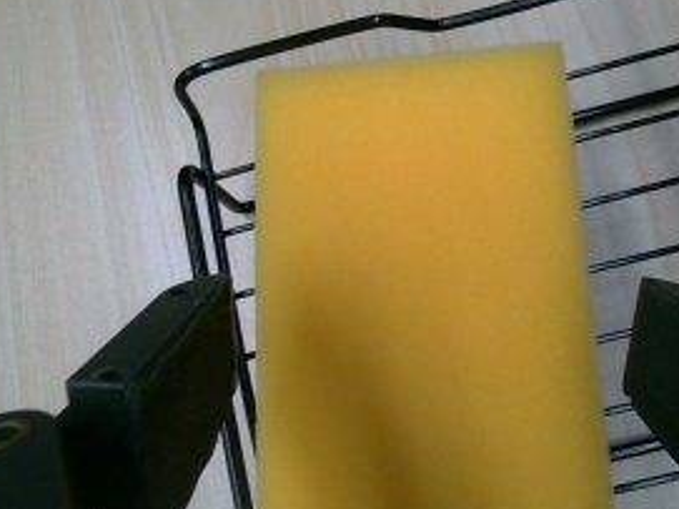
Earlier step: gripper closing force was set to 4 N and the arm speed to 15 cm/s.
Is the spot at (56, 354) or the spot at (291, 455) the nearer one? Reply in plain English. That's the spot at (291, 455).
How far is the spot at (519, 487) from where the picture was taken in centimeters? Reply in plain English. I'd say 9.7 centimetres.
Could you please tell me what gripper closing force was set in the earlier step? 4 N
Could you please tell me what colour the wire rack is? The wire rack is black.
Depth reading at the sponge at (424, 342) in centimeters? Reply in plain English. The camera is 10.6 centimetres from the sponge at (424, 342).
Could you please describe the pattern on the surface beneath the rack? The surface has a light wood-grain pattern.
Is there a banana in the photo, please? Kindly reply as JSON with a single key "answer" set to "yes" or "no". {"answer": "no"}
